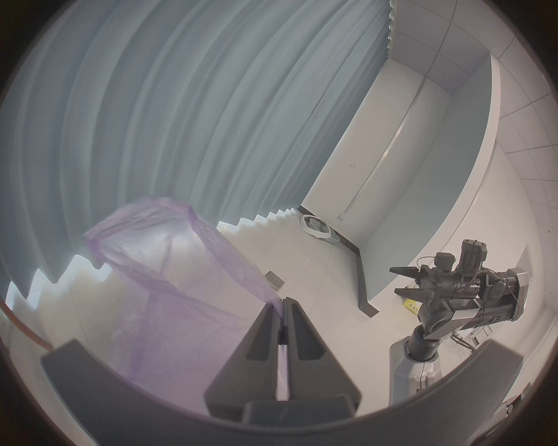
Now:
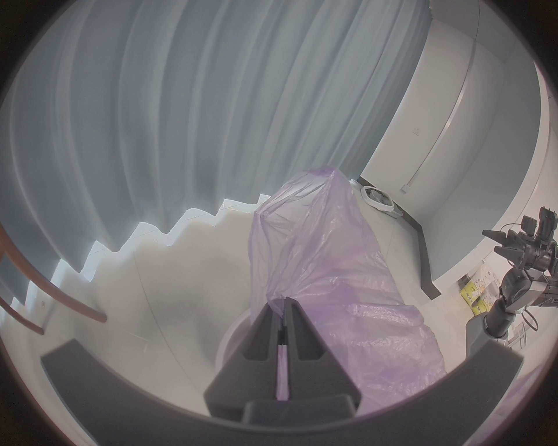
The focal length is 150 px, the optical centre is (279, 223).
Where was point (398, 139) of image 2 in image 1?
[336, 171]
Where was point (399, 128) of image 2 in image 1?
[337, 162]
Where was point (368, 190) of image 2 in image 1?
[307, 218]
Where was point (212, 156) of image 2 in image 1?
[141, 195]
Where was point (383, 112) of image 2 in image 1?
[322, 148]
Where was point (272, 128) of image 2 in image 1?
[201, 168]
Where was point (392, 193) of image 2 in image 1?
[331, 220]
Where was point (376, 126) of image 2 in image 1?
[315, 160]
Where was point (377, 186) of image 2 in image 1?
[317, 215]
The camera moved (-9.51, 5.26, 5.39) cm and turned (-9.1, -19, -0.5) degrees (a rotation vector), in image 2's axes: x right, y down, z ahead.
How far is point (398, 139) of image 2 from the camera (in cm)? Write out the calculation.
In image 1: (336, 171)
Lens distortion: too large to triangulate
Estimated depth ≈ 140.7 cm
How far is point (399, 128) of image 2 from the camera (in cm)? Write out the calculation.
In image 1: (337, 162)
Lens distortion: too large to triangulate
Estimated depth ≈ 135.1 cm
